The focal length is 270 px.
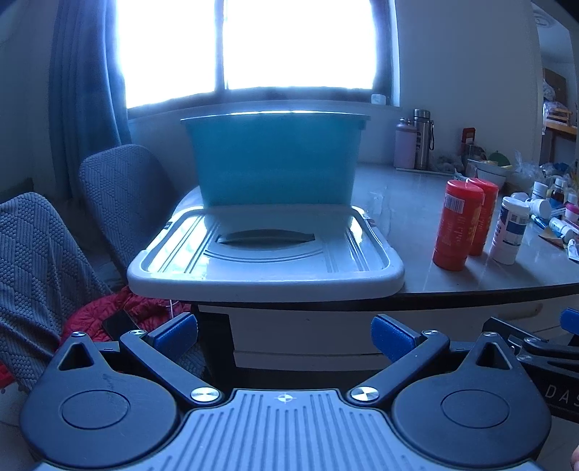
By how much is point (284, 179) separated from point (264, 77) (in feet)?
2.774

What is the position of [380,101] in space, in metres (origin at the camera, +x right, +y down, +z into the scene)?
(0.356, -0.576, 0.904)

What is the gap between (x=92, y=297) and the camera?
590mm

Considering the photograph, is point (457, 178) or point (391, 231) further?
point (457, 178)

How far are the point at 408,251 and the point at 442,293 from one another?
0.316ft

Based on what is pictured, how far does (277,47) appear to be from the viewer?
931 millimetres

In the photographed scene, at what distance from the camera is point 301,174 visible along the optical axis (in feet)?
1.410

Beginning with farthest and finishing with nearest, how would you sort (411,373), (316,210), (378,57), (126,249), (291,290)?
(378,57)
(126,249)
(316,210)
(291,290)
(411,373)

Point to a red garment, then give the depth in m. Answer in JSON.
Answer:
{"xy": [90, 315], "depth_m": 0.531}

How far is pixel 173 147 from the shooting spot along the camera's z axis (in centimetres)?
99.7

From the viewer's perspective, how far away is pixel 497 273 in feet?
0.940

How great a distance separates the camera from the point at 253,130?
0.387 m

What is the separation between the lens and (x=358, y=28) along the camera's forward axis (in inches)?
34.28

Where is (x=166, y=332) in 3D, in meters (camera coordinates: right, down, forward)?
(-0.052, 0.035, 0.104)

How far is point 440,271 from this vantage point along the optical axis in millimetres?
299

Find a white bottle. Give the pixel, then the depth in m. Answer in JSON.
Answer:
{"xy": [511, 230], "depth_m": 0.284}

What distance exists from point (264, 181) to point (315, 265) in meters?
0.203

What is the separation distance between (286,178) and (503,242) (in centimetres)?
35.3

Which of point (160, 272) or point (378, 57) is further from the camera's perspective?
point (378, 57)

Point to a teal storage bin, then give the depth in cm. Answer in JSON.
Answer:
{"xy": [275, 159], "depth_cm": 41.6}
